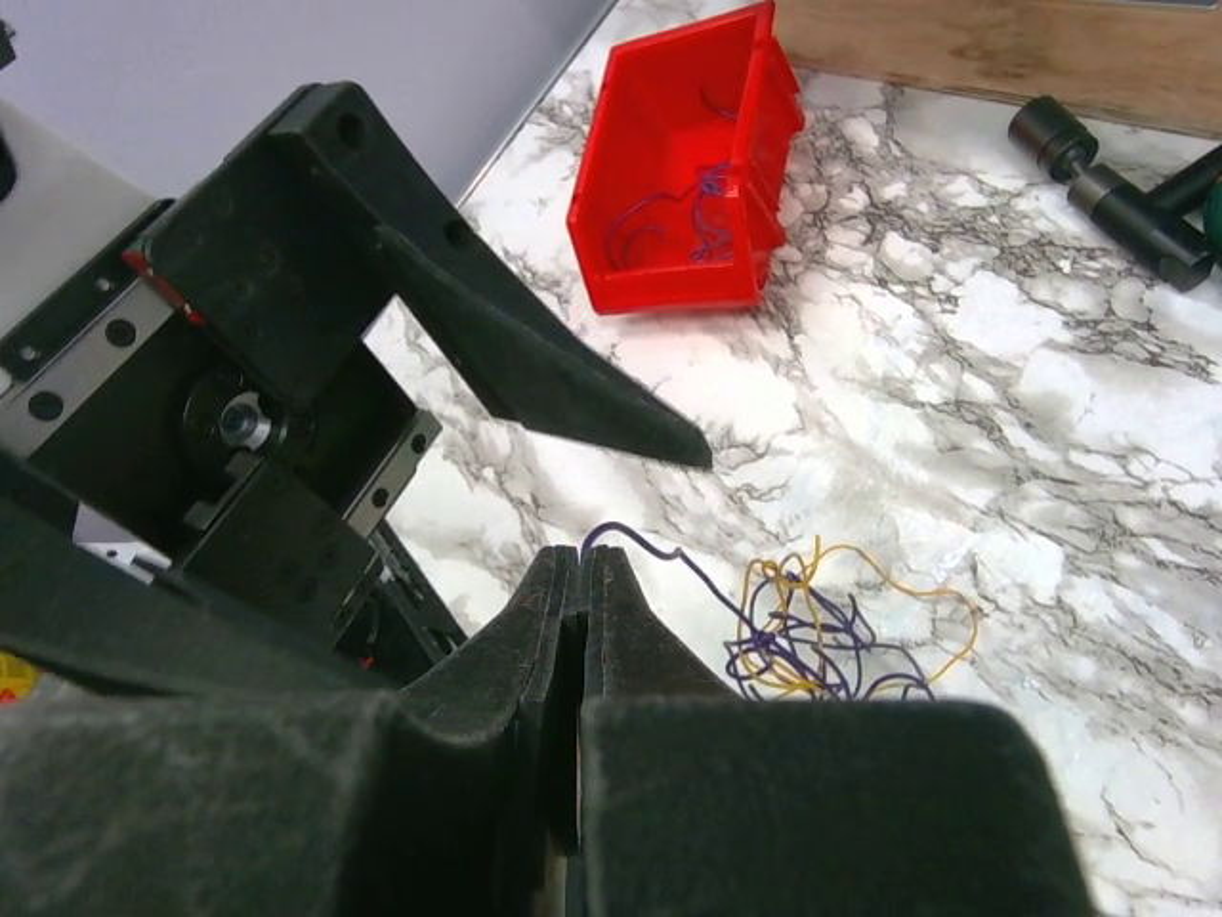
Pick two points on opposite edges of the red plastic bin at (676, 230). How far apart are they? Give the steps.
True size ≈ 12.9 cm
Edges: (589, 142), (783, 174)
Size in the image = sqrt((783 - 589)^2 + (174 - 142)^2) = 197 px
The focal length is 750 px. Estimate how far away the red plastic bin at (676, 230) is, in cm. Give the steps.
Depth = focal length * true size / size in the image = 750 * 12.9 / 197 = 49.1 cm
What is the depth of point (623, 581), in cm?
11.7
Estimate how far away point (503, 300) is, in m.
0.180
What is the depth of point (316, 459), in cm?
19.9
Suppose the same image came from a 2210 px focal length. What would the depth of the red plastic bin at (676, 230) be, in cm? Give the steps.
Depth = focal length * true size / size in the image = 2210 * 12.9 / 197 = 144.7 cm
